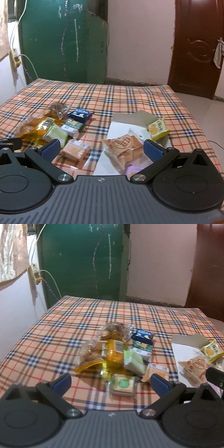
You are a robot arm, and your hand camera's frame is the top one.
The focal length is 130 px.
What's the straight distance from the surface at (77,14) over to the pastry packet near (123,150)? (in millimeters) 823
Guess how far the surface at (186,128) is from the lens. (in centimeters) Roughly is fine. 40
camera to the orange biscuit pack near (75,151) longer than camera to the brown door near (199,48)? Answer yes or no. No.
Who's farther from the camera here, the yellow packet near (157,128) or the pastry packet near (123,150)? yellow packet
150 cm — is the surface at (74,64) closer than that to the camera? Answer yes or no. Yes.
